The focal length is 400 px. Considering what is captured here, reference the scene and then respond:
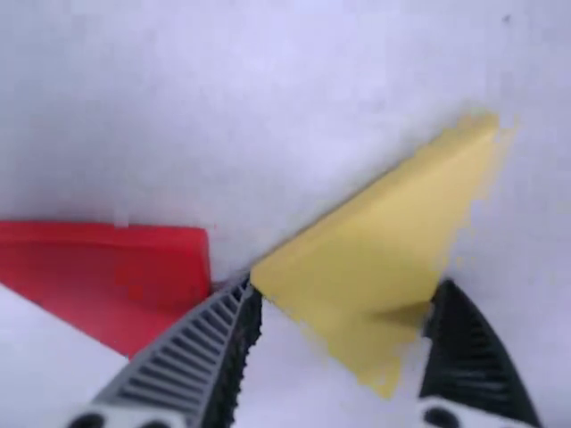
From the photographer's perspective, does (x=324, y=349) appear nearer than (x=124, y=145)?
No

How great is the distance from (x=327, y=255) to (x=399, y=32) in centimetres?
5.8

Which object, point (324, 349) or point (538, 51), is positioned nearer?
point (538, 51)

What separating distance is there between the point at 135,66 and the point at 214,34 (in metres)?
0.020

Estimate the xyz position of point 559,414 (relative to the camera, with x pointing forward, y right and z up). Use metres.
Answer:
(0.144, 0.099, -0.072)

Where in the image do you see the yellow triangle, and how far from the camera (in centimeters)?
(384, 259), 11.2 centimeters

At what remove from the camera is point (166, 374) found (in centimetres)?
8.4

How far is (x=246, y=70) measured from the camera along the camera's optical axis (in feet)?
0.301

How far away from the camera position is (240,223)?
4.43 inches

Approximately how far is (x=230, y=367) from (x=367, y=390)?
7.5 centimetres

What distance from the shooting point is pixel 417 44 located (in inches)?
3.38

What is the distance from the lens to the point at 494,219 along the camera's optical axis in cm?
10.6

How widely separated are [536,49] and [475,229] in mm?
45

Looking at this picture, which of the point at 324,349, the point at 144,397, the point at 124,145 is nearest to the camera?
the point at 144,397

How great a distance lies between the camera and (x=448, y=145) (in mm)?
95

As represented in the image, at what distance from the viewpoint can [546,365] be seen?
0.434ft

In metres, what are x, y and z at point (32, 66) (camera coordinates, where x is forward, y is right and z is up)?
(0.092, -0.058, 0.034)

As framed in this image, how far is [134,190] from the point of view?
0.108 metres
